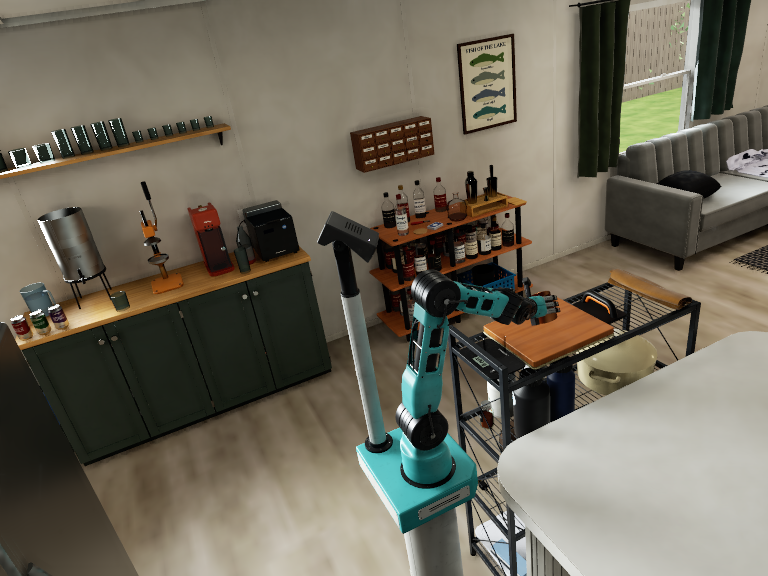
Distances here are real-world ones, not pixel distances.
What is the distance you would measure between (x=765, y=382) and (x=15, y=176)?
3.447 metres

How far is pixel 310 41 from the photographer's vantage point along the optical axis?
10.661 ft

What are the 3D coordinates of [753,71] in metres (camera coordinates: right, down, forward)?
(3.376, -1.978, 4.980)

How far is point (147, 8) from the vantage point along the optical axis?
2846mm

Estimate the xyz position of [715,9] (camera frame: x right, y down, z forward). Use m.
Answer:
(2.643, -2.221, 4.346)

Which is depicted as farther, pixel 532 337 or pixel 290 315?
pixel 290 315

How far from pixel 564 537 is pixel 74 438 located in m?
2.775

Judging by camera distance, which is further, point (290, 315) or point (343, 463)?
point (290, 315)

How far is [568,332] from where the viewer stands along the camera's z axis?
1.781 m

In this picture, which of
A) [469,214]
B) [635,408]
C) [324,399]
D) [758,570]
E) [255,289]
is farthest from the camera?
[469,214]

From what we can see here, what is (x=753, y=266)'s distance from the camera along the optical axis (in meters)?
4.147

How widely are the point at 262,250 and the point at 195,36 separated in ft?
4.006

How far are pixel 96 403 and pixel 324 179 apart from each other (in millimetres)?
1901

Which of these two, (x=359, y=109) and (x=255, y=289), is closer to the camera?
(x=255, y=289)

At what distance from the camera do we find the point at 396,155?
3.596m

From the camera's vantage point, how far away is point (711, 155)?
464.8 centimetres

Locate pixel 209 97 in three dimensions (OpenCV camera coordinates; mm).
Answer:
(-1000, -1091, 3123)

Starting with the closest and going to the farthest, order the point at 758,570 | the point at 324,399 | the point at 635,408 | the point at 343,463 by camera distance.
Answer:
the point at 758,570 → the point at 635,408 → the point at 343,463 → the point at 324,399

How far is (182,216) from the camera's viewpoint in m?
3.291

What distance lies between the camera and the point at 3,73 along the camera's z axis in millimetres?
2689

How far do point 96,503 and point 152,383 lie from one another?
2.015 m

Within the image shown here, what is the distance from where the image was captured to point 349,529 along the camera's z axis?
99.77 inches

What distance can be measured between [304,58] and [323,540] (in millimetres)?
2656
